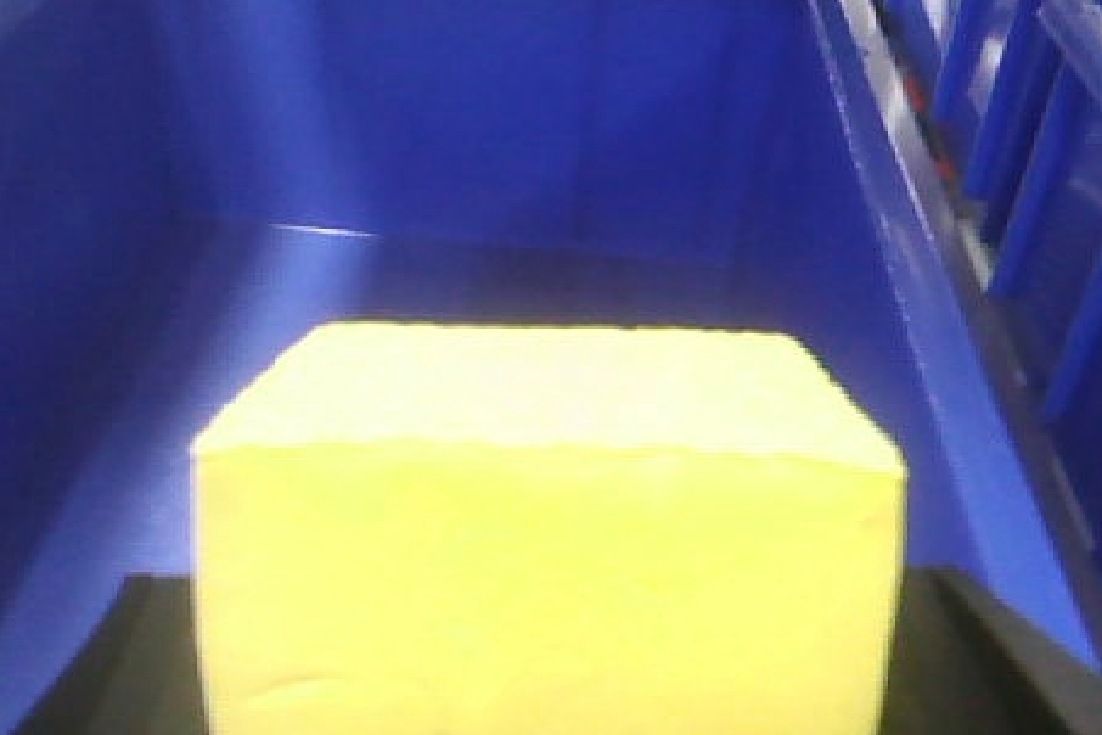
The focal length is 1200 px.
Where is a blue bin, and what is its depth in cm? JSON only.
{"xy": [229, 132], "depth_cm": 64.0}
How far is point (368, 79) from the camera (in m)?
0.620
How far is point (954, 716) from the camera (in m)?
0.089
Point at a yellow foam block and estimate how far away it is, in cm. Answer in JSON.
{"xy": [548, 590], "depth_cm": 8.0}
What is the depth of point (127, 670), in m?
0.093
